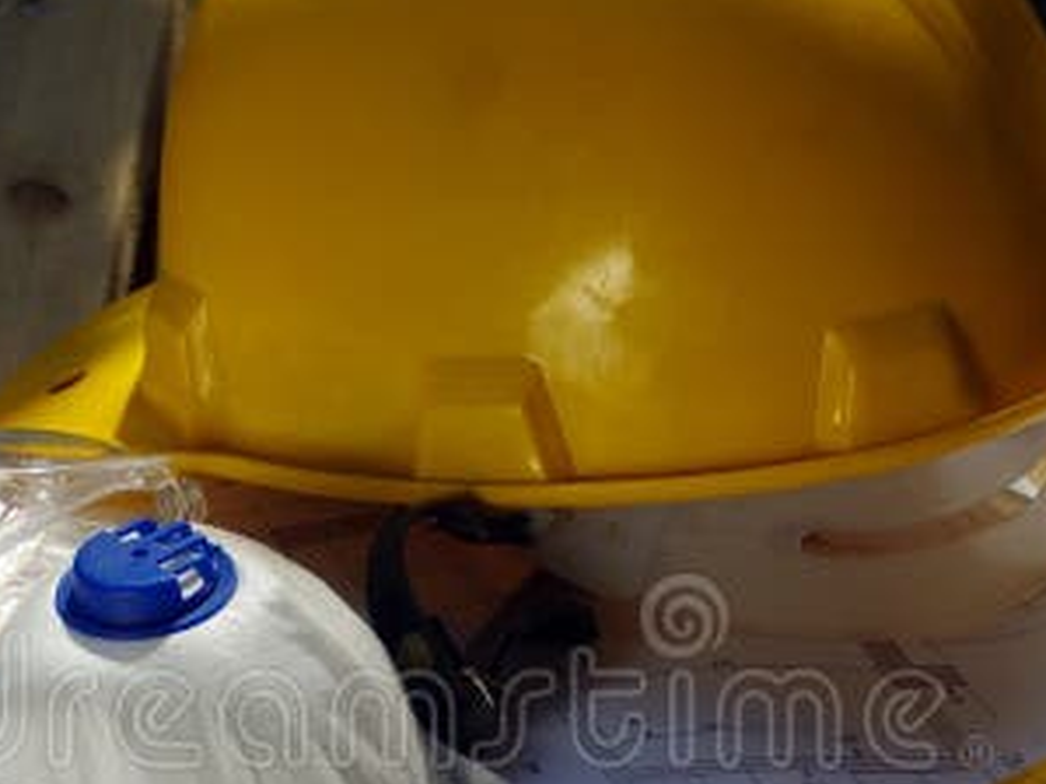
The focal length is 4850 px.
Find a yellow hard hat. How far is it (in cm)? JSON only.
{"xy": [606, 176], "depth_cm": 118.9}
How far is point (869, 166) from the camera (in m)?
1.20
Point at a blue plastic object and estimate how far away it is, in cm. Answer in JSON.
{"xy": [145, 582], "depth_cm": 114.4}
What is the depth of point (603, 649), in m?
1.25
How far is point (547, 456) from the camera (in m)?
1.21
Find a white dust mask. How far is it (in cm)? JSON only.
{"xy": [211, 757], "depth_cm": 114.7}
